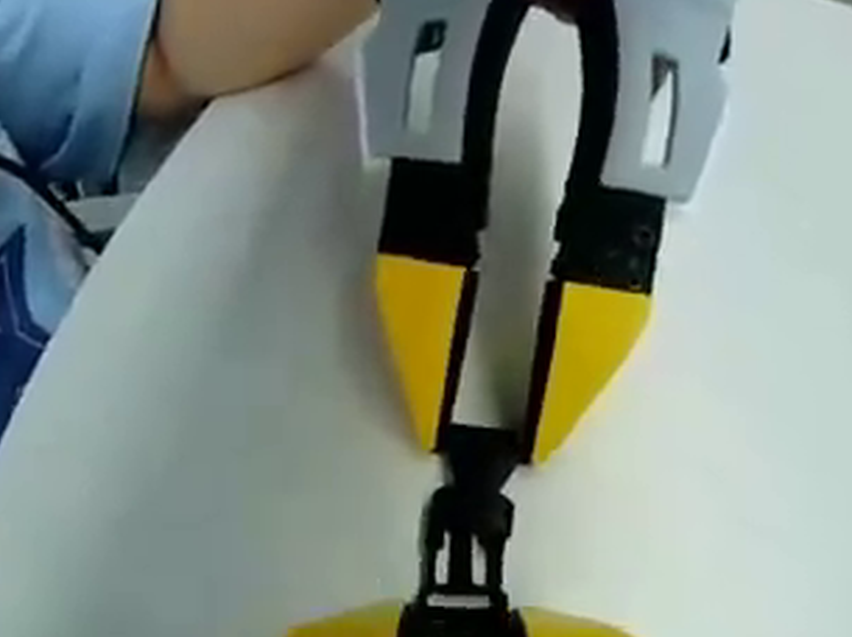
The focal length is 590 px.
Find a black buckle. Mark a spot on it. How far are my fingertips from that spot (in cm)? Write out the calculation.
Where the fingertips would meet: at (515, 593), depth: about 12.8 cm
Black buckle: at (470, 515), depth: about 13.8 cm
Ahead = object depth - fingertip depth = 13.8 - 12.8 = 1.0 cm
Right of the fingertips: about -1.0 cm
Down from the fingertips: about -1.6 cm
Distance = sqrt(ahead^2 + right^2 + down^2) = sqrt(1.0^2 + (-1.0)^2 + (-1.6)^2) = 2.1 cm
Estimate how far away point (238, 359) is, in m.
0.172
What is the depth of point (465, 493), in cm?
14.2
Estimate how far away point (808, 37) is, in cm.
37.3
